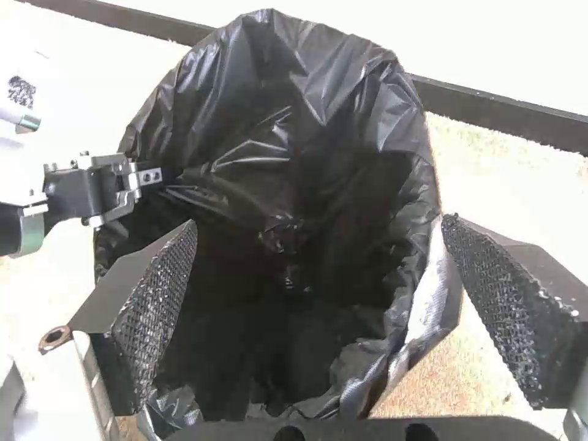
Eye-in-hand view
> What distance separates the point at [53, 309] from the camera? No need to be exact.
54 cm.
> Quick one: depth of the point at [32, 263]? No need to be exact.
57 cm.
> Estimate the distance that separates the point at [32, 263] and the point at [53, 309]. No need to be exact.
10 cm.
